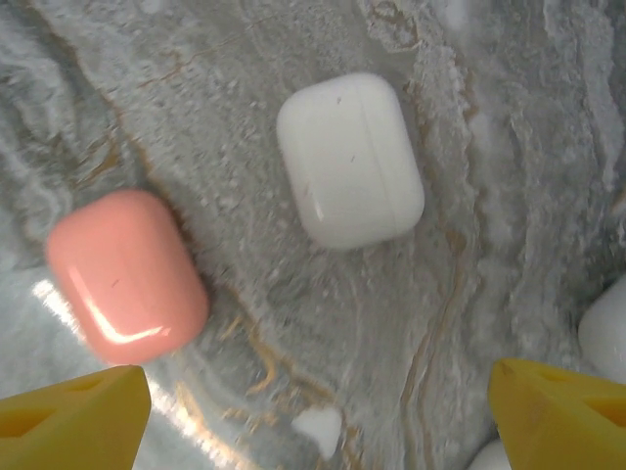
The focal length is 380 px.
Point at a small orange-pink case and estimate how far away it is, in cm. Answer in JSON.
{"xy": [120, 263], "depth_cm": 12.8}
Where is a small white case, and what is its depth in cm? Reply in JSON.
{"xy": [344, 142], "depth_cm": 12.8}
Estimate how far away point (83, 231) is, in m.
0.128
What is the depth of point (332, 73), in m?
0.147
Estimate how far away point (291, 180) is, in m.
0.135
